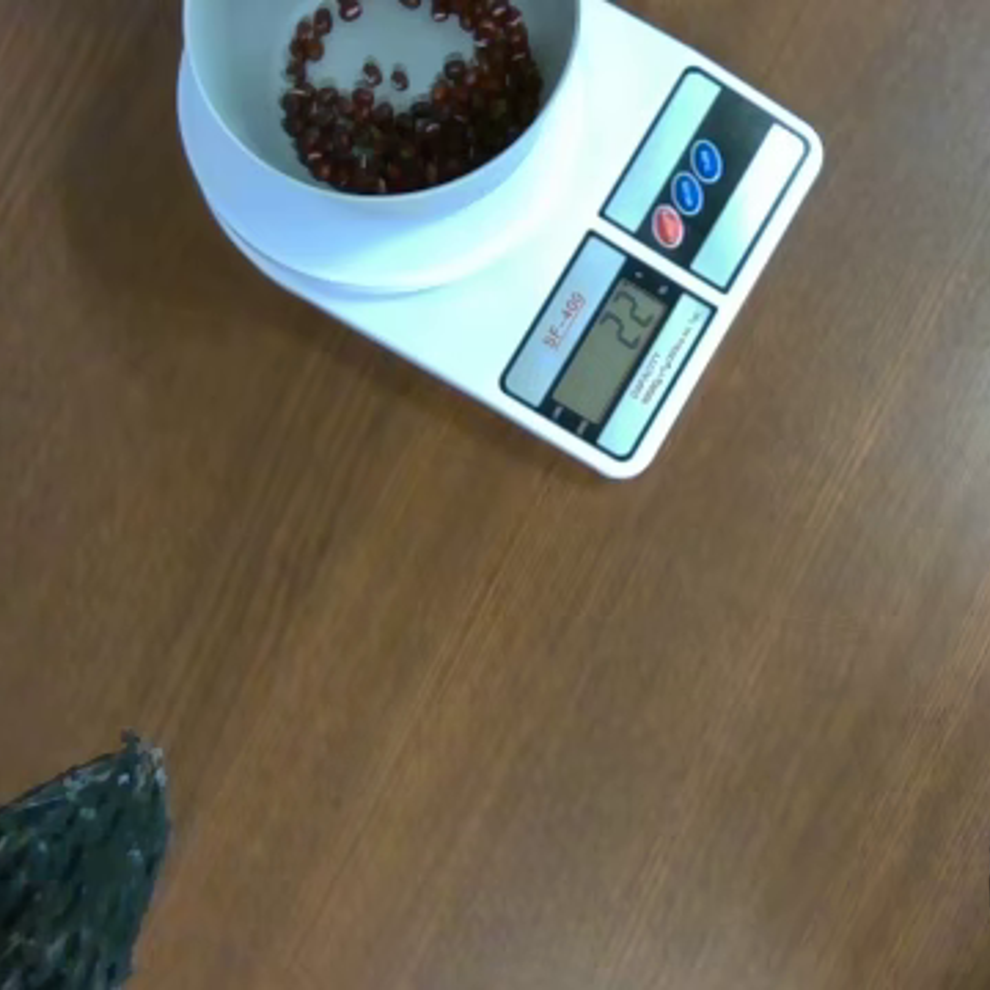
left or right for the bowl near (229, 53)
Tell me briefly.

I'd say left.

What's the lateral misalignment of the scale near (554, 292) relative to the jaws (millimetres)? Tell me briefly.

For the scale near (554, 292): 15 mm left.

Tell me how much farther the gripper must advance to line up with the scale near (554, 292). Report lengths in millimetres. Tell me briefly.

About 254 mm, forward only.

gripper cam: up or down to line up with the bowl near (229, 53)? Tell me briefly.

Up, toward the bowl near (229, 53).

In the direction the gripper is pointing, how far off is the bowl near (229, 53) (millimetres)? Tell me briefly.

About 250 mm along the axis.

